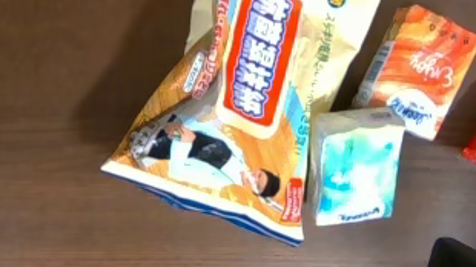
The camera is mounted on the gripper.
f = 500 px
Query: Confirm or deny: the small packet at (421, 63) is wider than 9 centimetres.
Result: no
